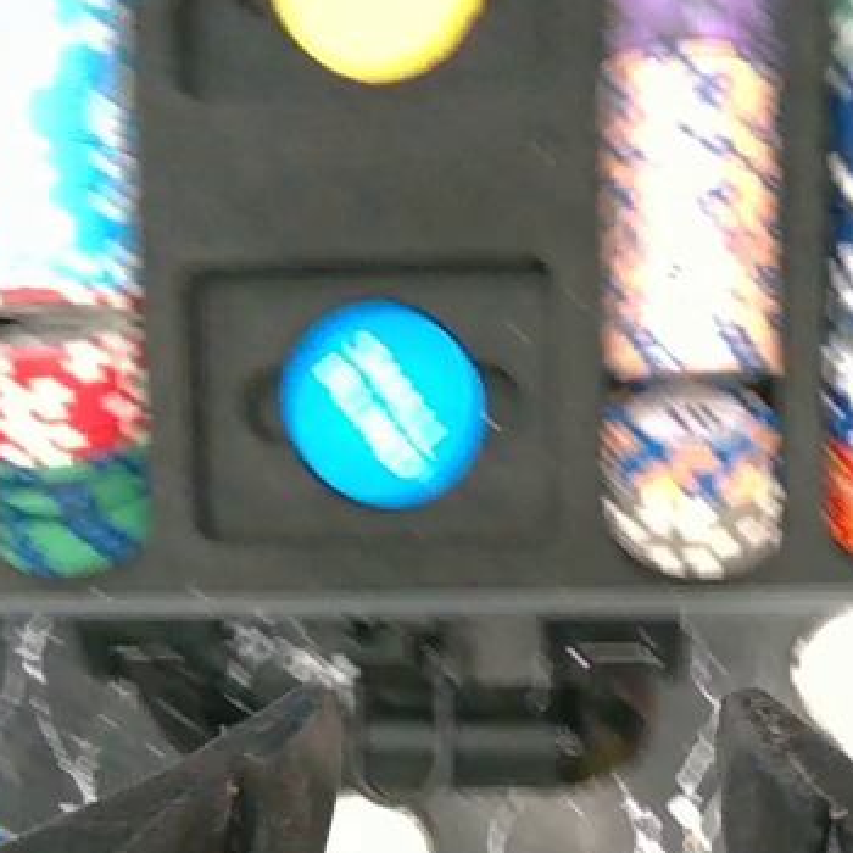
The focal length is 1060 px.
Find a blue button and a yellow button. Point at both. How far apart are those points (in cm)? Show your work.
Blue button: at (383, 400), depth: about 27.1 cm
Yellow button: at (398, 47), depth: about 26.1 cm
Offset in the image plane: about 8.6 cm
Depth offset = 27.1 - 26.1 = 1.0 cm
Straight-line distance = sqrt(offset in the image plane^2 + depth offset^2) = sqrt(8.6^2 + 1.0^2) = 8.7 cm
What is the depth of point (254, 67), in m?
0.260
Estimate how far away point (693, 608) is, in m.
0.254
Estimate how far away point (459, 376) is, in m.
0.269
